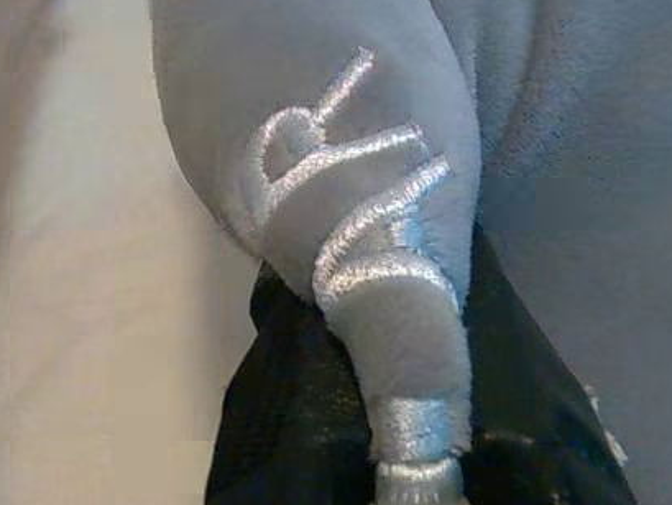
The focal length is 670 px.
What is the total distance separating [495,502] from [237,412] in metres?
0.025

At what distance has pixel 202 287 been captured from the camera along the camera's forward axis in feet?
1.127

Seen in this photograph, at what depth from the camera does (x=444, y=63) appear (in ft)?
0.295

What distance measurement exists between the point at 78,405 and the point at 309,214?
266 mm

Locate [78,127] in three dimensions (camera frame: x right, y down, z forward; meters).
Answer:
(-0.178, -0.086, 0.457)

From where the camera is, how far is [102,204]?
396mm

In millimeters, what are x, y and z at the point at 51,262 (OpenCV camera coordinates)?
(-155, 5, 365)

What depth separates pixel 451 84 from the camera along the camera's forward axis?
86mm

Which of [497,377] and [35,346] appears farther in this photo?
[35,346]

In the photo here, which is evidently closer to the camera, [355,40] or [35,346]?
[355,40]

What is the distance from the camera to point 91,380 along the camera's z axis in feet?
1.011

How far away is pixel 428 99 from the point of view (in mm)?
79

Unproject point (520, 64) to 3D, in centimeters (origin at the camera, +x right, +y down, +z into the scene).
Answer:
(2.9, -2.9, 10.4)

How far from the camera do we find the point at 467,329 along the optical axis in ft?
0.214

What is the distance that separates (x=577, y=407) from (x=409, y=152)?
0.098ft

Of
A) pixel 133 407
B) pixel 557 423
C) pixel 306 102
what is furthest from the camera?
pixel 133 407

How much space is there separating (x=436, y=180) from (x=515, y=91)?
42 mm

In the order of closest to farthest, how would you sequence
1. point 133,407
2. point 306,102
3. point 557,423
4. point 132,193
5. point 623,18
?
point 557,423, point 306,102, point 623,18, point 133,407, point 132,193

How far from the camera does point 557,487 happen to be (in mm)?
58

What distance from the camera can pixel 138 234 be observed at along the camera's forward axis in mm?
375

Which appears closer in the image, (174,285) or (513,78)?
(513,78)

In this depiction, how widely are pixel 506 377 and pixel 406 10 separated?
58mm

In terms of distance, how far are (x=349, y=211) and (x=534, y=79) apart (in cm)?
5.3
